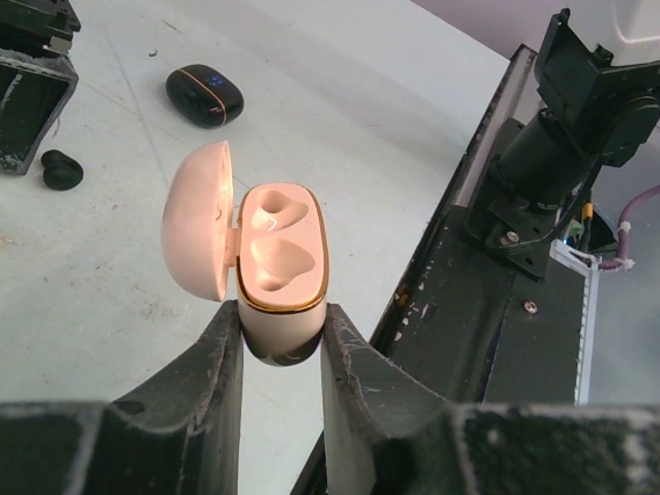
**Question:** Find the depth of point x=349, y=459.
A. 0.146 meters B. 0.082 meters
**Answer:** B

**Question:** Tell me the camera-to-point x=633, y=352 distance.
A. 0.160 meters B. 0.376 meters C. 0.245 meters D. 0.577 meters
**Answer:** B

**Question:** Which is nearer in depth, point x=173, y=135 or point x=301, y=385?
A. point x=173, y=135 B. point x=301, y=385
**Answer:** B

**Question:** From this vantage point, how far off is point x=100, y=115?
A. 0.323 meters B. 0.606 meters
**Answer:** A

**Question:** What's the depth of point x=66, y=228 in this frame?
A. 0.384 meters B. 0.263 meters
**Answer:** B

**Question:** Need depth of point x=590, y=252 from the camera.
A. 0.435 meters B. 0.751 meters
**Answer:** A

